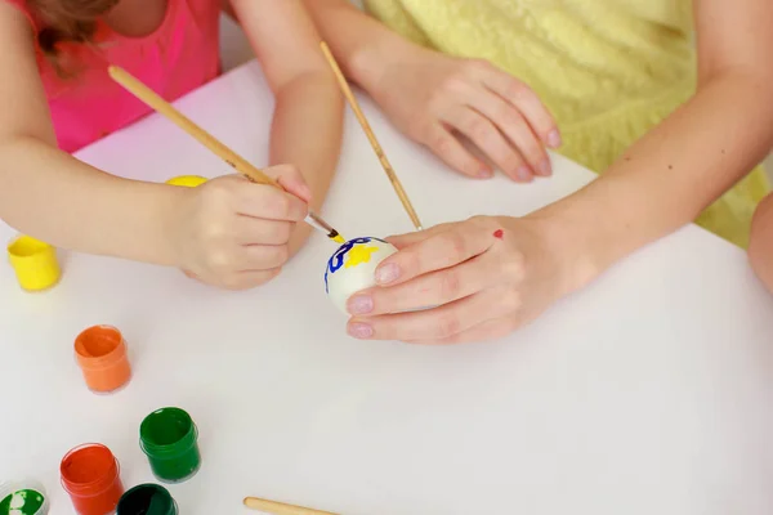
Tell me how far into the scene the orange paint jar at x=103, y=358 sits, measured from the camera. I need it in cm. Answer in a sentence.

It's 68.8 centimetres away.

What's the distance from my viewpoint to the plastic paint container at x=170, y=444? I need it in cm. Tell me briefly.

About 64.3 centimetres.

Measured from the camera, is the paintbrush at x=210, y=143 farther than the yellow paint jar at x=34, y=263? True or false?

false

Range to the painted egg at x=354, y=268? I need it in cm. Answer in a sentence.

I'd estimate 68.5 centimetres.

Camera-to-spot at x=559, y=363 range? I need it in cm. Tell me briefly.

Roughly 71.9 centimetres.

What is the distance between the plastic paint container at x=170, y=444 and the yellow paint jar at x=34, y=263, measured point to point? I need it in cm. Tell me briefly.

Somewhere around 17.6 centimetres.

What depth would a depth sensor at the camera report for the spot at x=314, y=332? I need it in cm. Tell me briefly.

About 73.9 centimetres.

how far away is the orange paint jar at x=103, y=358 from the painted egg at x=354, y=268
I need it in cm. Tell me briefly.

Roughly 15.1 centimetres.

